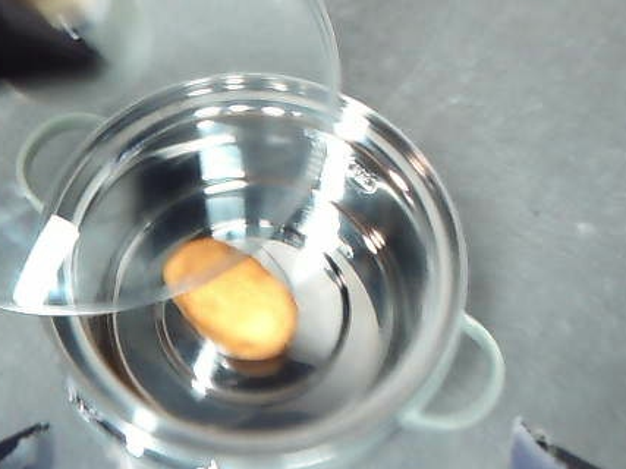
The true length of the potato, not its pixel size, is 92 millimeters.
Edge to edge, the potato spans 56 millimeters.
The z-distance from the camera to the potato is 388 millimeters.
